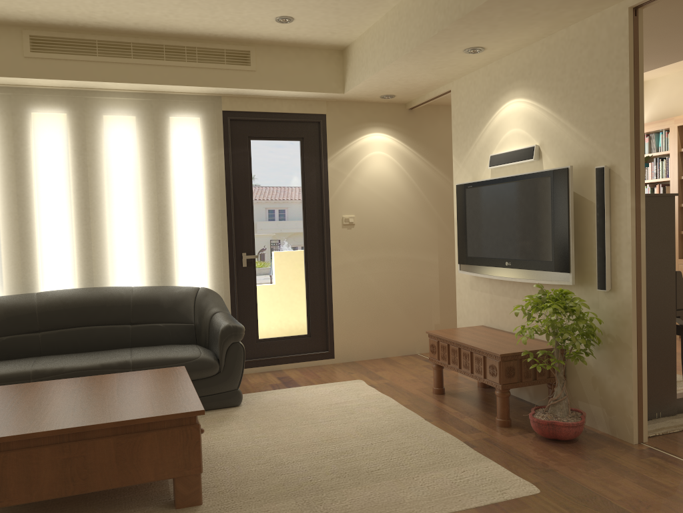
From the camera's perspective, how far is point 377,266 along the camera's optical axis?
6039 mm

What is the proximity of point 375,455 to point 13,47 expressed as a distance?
407 cm

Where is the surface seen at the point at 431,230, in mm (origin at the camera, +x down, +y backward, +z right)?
(-278, -6239, 946)

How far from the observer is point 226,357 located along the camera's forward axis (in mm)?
4500

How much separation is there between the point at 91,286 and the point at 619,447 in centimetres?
421

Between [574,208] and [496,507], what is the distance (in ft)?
6.63

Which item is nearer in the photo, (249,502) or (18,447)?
(18,447)

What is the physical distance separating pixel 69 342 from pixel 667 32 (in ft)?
16.1

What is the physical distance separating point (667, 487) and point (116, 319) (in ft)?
13.0

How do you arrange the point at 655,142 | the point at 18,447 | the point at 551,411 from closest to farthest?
the point at 18,447 → the point at 551,411 → the point at 655,142

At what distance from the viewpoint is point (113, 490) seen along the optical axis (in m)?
3.12

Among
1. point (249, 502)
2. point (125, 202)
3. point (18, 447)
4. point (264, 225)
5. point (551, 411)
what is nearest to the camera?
point (18, 447)

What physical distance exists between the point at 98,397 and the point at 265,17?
3056mm

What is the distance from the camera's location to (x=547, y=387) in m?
4.22

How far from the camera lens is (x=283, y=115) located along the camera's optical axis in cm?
566

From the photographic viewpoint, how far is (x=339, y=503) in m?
2.88

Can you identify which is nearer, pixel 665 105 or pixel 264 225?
pixel 264 225

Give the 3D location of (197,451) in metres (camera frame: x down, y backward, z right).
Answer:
(0.95, -2.89, -0.70)

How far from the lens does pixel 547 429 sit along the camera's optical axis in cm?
356

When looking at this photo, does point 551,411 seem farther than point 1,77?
No

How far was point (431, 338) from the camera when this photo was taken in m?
4.72

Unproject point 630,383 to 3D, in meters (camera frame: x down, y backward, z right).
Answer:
(0.75, -3.51, 1.72)

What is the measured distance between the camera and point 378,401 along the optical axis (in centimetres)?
455
